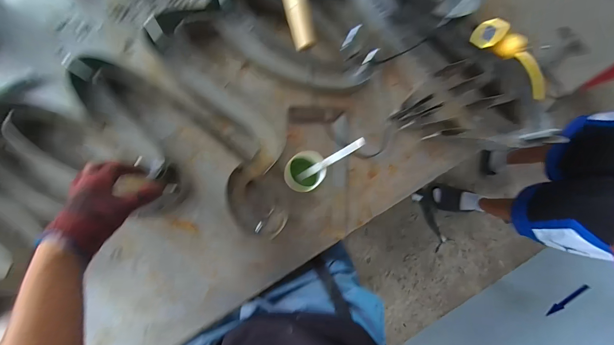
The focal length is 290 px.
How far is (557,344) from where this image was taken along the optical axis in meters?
1.034

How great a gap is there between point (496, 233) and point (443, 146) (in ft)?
3.662

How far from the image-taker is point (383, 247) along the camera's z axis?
4.366ft

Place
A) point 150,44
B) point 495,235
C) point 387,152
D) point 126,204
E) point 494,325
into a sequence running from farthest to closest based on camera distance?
point 495,235, point 494,325, point 387,152, point 150,44, point 126,204

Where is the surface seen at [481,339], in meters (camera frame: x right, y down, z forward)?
(0.709, 0.682, 1.177)

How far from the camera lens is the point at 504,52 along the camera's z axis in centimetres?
55.3

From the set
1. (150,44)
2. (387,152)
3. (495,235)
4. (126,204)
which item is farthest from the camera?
(495,235)

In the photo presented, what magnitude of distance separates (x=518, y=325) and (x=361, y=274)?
641mm

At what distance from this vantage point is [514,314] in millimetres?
1207

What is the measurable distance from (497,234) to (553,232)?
664mm

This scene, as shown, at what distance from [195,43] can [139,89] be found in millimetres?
127

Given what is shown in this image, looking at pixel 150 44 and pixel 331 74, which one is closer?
pixel 150 44

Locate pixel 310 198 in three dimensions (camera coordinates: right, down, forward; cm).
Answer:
(0.6, 5.0, 55.1)

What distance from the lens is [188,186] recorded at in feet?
1.693

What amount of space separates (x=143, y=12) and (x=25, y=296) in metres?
0.490

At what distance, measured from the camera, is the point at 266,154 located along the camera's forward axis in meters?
0.544

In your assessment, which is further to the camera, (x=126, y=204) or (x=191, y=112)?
(x=191, y=112)

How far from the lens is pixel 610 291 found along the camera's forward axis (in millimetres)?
1071

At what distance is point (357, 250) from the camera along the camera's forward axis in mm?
1291

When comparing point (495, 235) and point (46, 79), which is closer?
point (46, 79)

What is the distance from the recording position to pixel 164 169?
0.471 meters

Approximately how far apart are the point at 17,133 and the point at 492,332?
5.226ft

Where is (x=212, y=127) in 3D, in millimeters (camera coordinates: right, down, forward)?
(-168, -81, 513)
